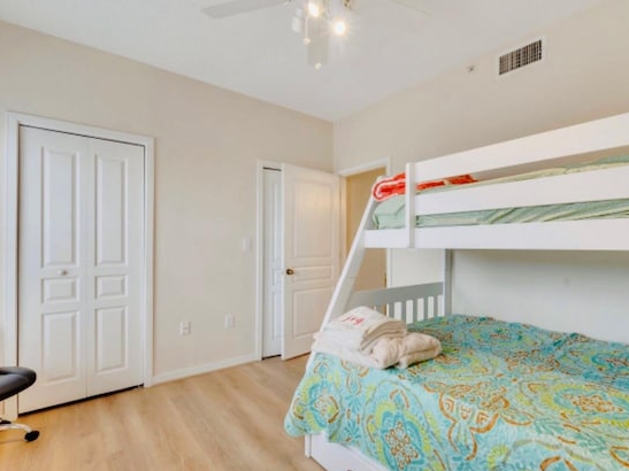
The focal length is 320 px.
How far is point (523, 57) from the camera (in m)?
2.236
